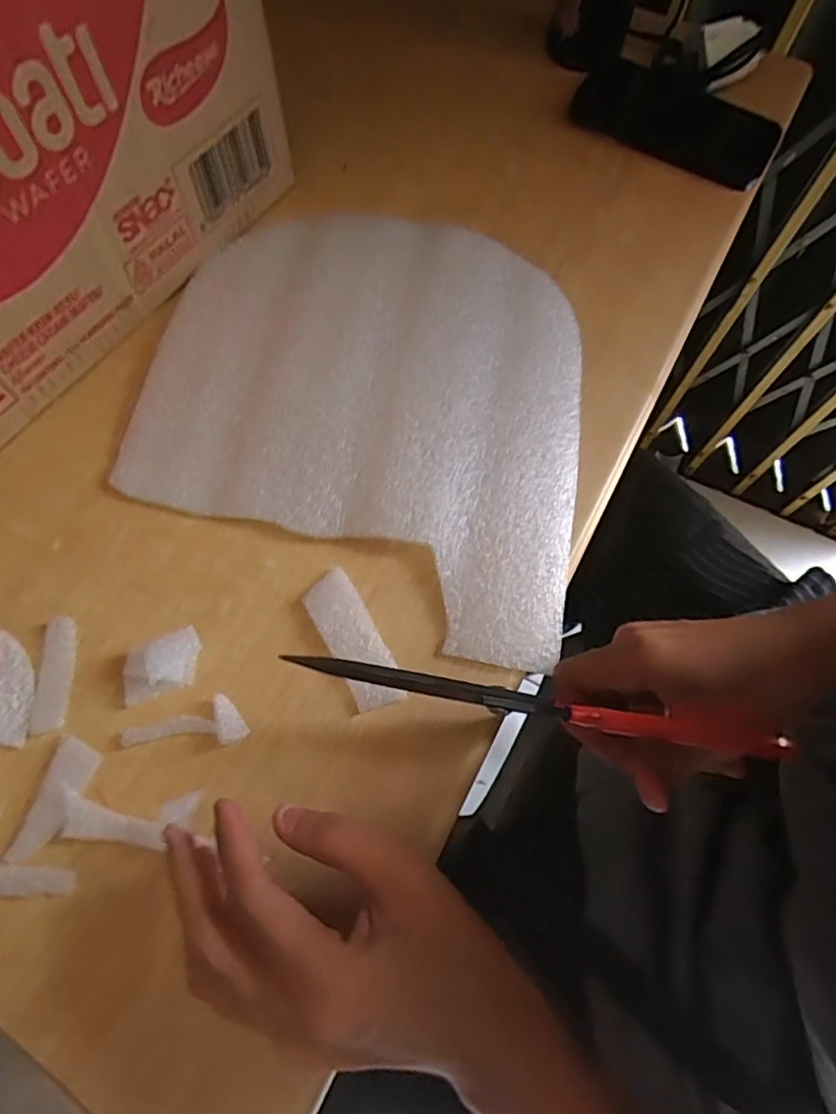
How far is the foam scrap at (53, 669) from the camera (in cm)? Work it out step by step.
Endpoints: (65, 616), (46, 733)
Real size ≈ 6.1 cm
Apparent size = √((65 - 46)² + (733 - 616)²) = 119 px
Focal length ≈ 600 px
Depth = focal length × real size / apparent size = 600 × 6.1 / 119 = 30.8 cm
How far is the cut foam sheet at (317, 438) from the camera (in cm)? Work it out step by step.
Endpoints: (114, 462), (580, 459)
Real size ≈ 28.4 cm
Apparent size = √((580 - 114)² + (462 - 459)²) = 466 px
Depth = focal length × real size / apparent size = 600 × 28.4 / 466 = 36.6 cm
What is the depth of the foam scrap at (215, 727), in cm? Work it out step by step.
Endpoints: (122, 747), (233, 702)
Real size ≈ 5.9 cm
Apparent size = √((233 - 122)² + (747 - 702)²) = 120 px
Depth = focal length × real size / apparent size = 600 × 5.9 / 120 = 29.5 cm
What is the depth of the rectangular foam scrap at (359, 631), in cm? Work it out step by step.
Endpoints: (322, 577), (388, 705)
Real size ≈ 7.6 cm
Apparent size = √((388 - 322)² + (705 - 577)²) = 144 px
Depth = focal length × real size / apparent size = 600 × 7.6 / 144 = 31.7 cm
